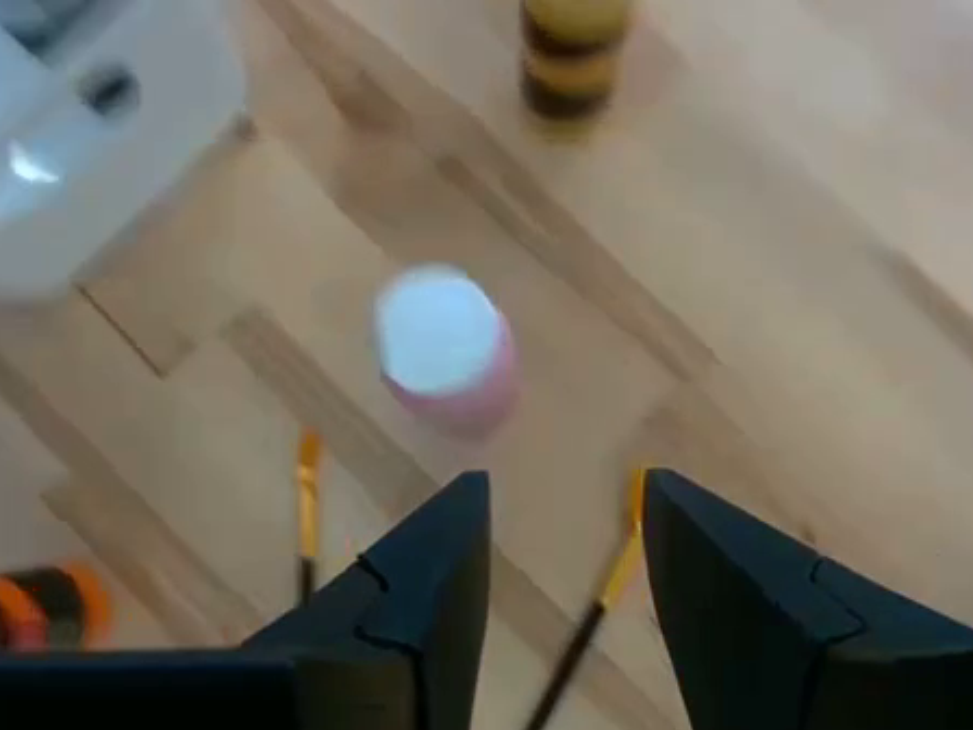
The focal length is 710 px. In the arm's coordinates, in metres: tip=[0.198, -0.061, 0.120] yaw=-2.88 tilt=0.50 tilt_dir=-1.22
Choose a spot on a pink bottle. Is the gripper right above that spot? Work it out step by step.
Pink bottle: at (444, 344)
Spot straight below the gripper: (566, 494)
Offset right in the picture ≈ -0.028 m
Offset up in the picture ≈ 0.032 m
Picture right, in the arm's axes = (cos(yaw), sin(yaw)) = (cos(-2.88), sin(-2.88)) = (-0.966, -0.259)
Picture up, in the arm's axes = (-sin(yaw), cos(yaw)) = (0.259, -0.966)
Move = offset right * picture right + offset up * picture up = -0.028 * (-0.966, -0.259) + 0.032 * (0.259, -0.966) = (0.035, -0.024) m
Goal = tip + move = (0.198, -0.061) + (0.035, -0.024) = (0.233, -0.085) m
Length of the move = sqrt(0.035^2 + (-0.024)^2) = 0.042 m
Lined up (within 0.02 m)? 0.042 >= 0.02, so no
